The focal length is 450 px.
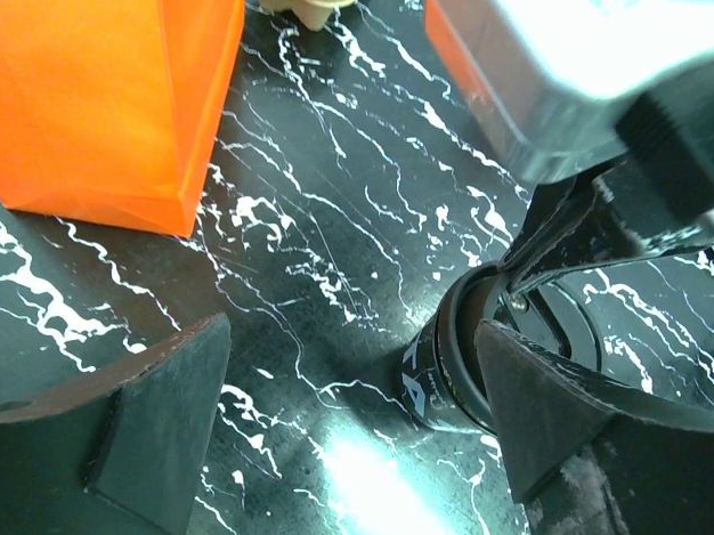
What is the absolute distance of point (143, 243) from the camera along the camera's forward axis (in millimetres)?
287

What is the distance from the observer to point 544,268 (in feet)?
0.562

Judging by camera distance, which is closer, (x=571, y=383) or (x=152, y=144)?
(x=571, y=383)

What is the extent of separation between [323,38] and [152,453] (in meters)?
0.398

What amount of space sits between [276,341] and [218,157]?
14.3cm

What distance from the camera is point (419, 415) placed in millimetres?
270

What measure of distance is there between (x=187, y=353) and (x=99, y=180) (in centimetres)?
17.4

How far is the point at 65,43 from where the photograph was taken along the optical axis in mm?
161

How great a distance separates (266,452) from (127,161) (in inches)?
6.90

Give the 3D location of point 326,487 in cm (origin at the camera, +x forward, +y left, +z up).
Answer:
(25.7, 1.8, -12.9)

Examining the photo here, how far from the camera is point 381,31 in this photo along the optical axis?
1.402 ft

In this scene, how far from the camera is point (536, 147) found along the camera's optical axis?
63mm

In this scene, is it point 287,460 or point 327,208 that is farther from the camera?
point 327,208

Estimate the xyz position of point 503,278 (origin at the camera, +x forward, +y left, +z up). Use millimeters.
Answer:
(201, -67, -5)

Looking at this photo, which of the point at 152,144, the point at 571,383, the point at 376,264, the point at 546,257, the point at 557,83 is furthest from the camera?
the point at 376,264

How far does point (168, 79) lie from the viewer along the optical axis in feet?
0.583

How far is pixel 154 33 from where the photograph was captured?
0.518 feet

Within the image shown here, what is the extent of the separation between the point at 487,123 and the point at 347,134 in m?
0.307

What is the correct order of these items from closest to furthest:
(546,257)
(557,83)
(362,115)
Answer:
(557,83) < (546,257) < (362,115)

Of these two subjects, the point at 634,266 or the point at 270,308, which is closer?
the point at 270,308

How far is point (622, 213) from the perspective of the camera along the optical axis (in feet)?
0.335

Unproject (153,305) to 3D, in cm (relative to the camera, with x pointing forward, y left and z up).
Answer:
(27.4, 12.5, -2.3)

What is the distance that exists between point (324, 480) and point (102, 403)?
212mm
